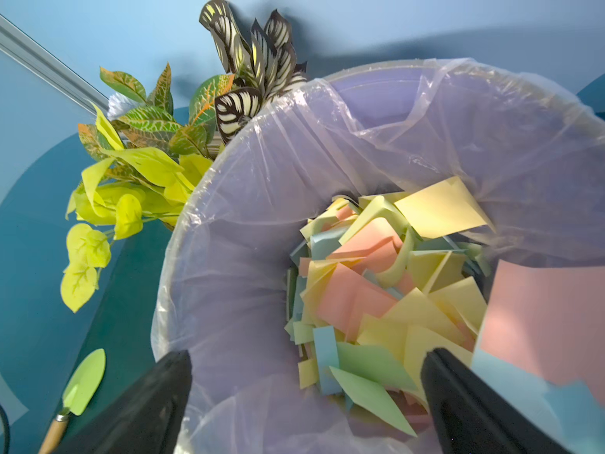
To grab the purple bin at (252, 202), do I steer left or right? Left.
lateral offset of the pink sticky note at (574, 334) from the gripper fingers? 117 millimetres to the right.
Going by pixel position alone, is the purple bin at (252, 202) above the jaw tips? Yes.
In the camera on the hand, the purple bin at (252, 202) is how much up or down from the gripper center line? 6 millimetres up.
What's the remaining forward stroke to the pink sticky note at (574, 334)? Roughly 19 millimetres.
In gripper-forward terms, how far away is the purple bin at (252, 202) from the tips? Roughly 137 millimetres.
